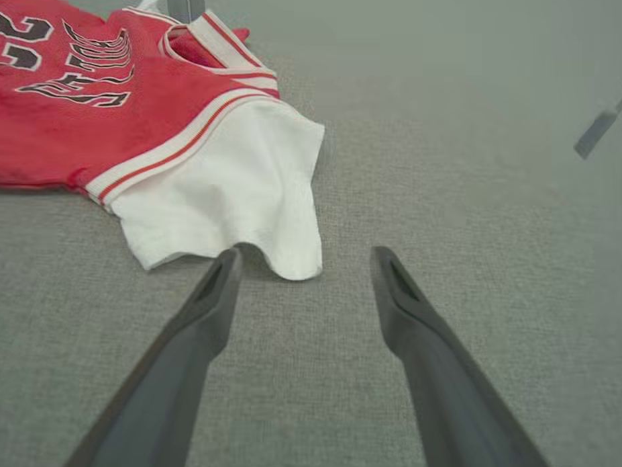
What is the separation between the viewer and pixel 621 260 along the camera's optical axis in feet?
0.736

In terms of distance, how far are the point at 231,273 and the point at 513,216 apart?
21.3 cm

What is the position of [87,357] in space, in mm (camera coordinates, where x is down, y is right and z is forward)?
(53, -95, 134)

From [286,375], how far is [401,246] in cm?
9.8

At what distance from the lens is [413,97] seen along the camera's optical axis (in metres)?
0.331

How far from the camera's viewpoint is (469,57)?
27.85 inches

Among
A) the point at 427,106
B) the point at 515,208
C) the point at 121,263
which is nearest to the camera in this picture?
the point at 121,263

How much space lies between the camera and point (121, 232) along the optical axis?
16.9 centimetres

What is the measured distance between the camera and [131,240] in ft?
0.520

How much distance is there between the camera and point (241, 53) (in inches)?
10.09

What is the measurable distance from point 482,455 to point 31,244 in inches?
7.85

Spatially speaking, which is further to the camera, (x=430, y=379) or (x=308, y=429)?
(x=308, y=429)

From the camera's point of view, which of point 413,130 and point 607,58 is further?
point 607,58

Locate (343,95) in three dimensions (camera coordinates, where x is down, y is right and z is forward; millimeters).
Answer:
(-128, 30, 307)

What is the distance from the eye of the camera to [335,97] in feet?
0.985

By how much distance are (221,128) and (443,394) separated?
0.177 metres

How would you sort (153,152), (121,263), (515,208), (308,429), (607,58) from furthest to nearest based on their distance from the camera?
(607,58), (515,208), (153,152), (121,263), (308,429)

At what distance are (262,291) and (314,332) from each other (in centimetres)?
3.2

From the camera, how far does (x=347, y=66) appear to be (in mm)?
364

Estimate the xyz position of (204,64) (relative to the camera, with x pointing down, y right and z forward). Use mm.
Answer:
(-133, -83, 254)

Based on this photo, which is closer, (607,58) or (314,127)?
(314,127)

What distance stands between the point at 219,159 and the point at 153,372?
0.142 meters

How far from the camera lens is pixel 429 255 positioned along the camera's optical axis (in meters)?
0.195
